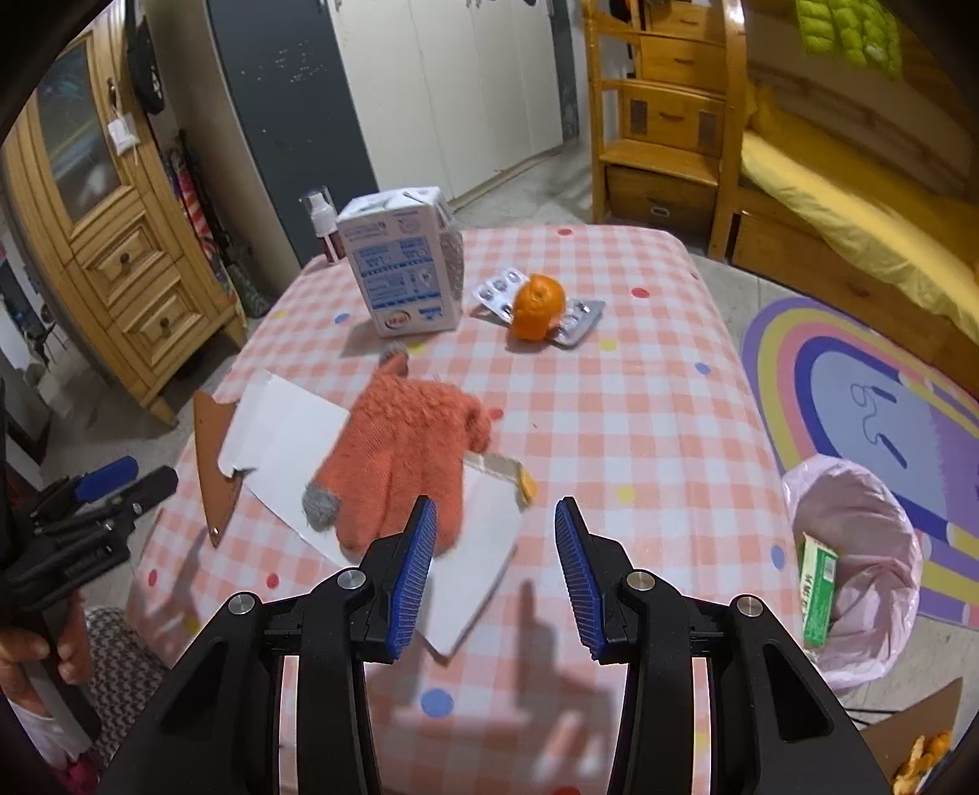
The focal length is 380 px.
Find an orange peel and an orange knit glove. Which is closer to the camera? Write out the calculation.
Orange peel: at (538, 306), depth: about 23.5 cm
Orange knit glove: at (404, 453), depth: about 17.5 cm
Comparison: 17.5 < 23.5
Closer to the camera: orange knit glove
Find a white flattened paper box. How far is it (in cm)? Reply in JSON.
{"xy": [288, 453], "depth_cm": 22.6}
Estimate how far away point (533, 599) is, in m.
0.159
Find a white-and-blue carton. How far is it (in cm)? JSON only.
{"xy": [401, 269], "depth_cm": 24.4}
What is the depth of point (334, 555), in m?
0.183
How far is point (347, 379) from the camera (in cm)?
26.7
